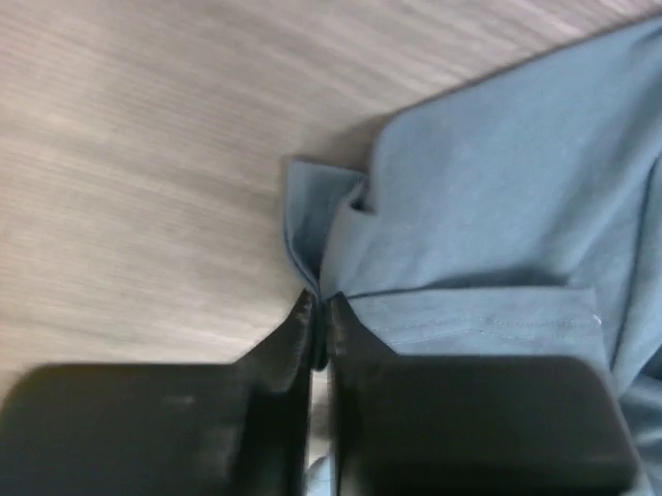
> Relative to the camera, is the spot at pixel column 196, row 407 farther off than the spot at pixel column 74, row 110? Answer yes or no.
No
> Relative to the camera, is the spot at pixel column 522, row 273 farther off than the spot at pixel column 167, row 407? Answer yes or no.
Yes
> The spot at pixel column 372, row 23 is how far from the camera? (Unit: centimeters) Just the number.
11.3
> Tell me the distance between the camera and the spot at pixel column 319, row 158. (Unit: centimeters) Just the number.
12.8
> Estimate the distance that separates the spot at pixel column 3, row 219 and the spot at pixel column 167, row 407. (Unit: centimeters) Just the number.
12.5
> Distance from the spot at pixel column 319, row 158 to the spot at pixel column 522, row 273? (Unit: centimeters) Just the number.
9.3
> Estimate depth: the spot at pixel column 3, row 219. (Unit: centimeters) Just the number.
12.0
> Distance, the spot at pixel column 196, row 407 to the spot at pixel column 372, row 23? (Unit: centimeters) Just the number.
11.3
